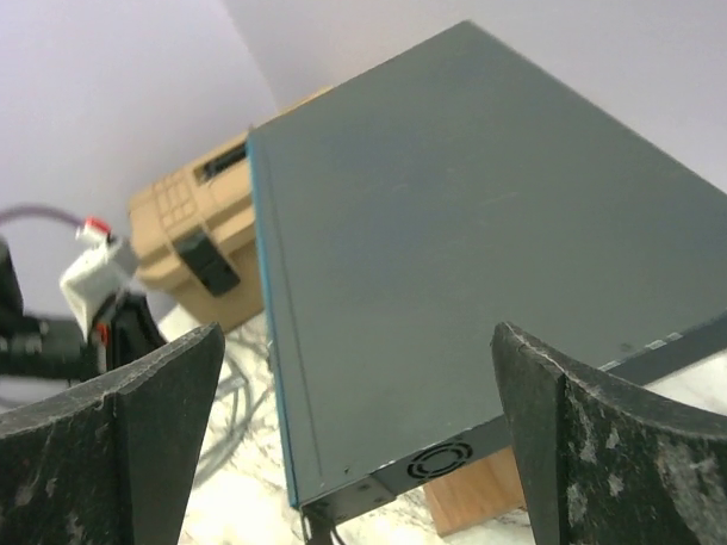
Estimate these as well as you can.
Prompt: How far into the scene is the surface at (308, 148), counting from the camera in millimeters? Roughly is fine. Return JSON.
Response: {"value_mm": 478}

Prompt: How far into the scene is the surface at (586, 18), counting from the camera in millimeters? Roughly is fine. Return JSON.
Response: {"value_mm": 522}

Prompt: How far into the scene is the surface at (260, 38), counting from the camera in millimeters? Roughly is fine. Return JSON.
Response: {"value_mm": 898}

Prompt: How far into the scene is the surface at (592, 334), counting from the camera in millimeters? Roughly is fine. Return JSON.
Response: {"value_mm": 236}

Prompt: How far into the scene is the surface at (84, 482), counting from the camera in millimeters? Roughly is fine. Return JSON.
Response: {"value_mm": 80}

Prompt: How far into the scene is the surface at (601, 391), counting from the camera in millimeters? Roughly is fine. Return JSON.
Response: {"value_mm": 86}

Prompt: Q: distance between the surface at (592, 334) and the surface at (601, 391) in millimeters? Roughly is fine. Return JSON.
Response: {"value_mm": 166}

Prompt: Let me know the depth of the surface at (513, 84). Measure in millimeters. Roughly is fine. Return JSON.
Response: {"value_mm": 408}

